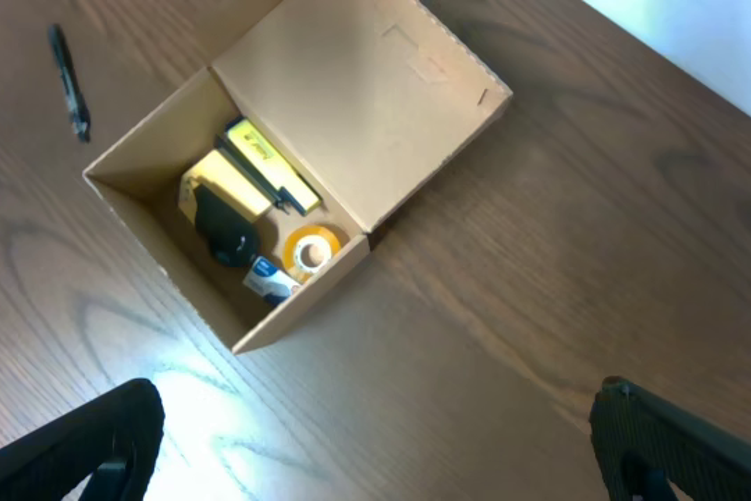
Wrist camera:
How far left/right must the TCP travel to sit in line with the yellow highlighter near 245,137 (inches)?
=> 4.7 in to the left
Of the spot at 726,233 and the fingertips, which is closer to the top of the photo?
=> the spot at 726,233
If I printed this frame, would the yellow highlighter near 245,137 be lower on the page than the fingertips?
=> no
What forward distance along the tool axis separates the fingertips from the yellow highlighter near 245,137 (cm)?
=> about 35.2 cm
